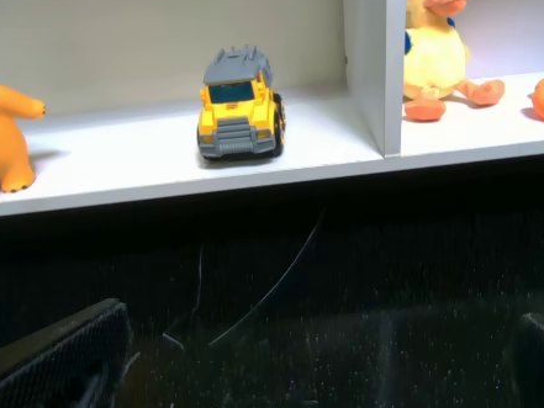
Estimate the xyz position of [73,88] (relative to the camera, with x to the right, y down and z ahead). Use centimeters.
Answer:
(-21.8, -12.8, 45.8)

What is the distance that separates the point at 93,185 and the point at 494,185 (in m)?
0.378

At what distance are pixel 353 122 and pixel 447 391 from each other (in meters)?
0.225

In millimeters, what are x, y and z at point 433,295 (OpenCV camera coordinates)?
(122, 69, 291)

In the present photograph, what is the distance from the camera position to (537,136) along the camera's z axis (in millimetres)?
289

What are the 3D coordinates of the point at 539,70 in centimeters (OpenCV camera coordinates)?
(28.8, -14.3, 40.9)

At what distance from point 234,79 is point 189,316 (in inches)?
7.12

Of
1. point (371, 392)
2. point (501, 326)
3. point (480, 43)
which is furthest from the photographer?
point (480, 43)

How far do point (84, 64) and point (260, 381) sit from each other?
378 mm

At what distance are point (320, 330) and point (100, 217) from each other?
0.962 ft

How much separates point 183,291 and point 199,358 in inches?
2.85

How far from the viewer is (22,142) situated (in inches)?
12.84

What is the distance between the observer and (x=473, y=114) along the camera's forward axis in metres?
0.335

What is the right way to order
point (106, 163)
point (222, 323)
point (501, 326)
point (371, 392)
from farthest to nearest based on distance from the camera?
1. point (106, 163)
2. point (222, 323)
3. point (501, 326)
4. point (371, 392)

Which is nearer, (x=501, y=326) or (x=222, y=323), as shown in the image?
(x=501, y=326)

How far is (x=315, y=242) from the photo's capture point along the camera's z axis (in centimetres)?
36.6

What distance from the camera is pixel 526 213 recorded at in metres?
0.354

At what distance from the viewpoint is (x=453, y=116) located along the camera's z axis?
0.336 m

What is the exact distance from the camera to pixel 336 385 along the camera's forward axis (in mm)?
243

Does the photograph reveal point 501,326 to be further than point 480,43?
No

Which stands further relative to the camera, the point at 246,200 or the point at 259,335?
the point at 246,200

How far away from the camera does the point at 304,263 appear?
13.58 inches

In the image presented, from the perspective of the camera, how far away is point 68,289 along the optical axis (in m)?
0.360
